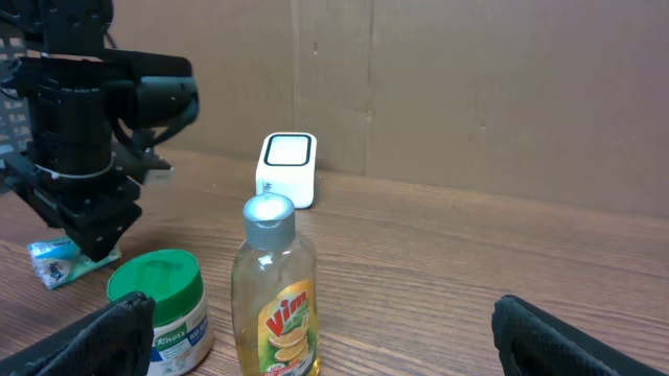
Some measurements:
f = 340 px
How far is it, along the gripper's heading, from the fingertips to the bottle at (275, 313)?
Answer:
Roughly 9.3 cm ahead of the tips.
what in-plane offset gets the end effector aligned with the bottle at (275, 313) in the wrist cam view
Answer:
The move is 3.7 cm to the left and 9.5 cm down.
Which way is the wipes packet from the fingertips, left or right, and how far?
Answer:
About 29.3 cm to the left, I think.
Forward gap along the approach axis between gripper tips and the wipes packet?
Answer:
22.1 cm along the approach axis.
